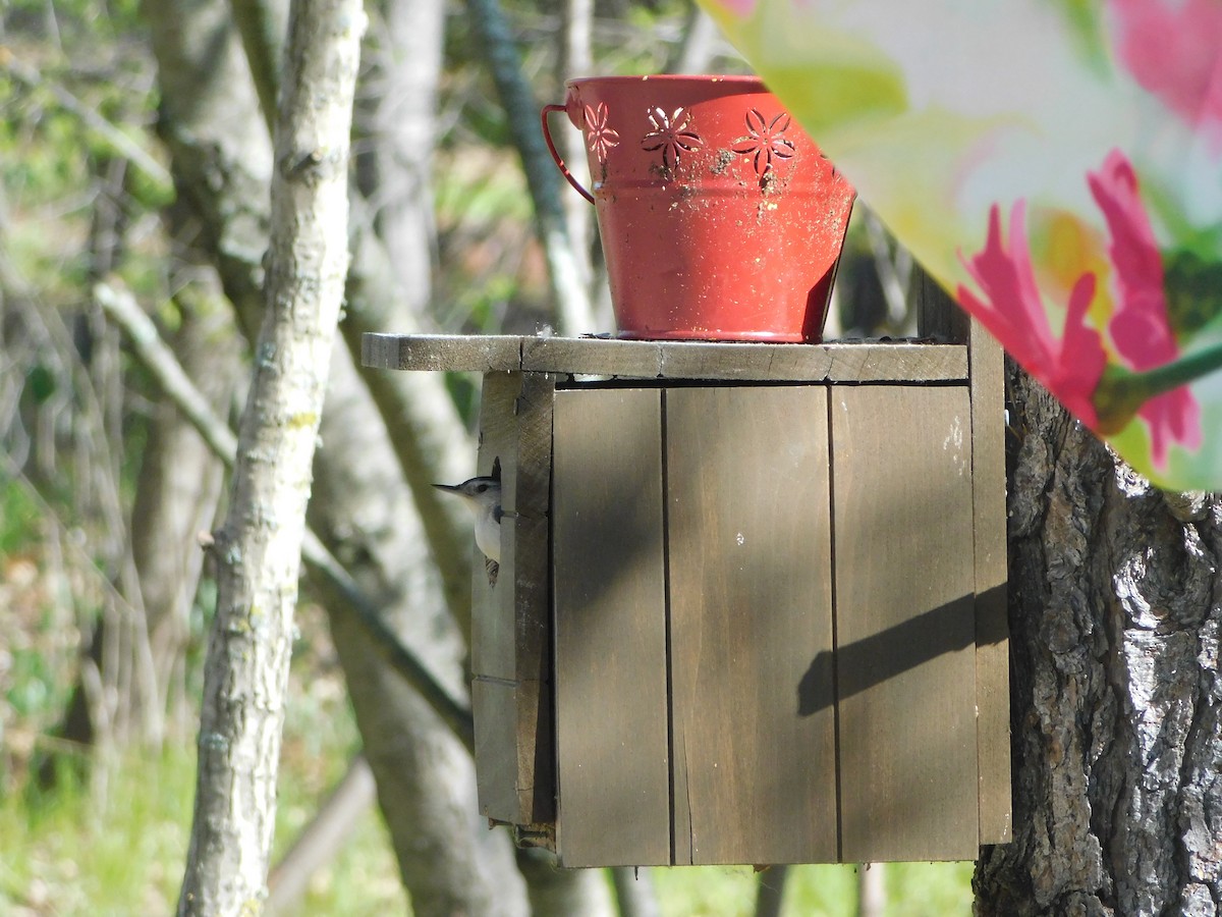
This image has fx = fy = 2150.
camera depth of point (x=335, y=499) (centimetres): 178.3
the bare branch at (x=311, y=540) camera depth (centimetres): 167.5
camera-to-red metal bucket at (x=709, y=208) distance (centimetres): 118.1
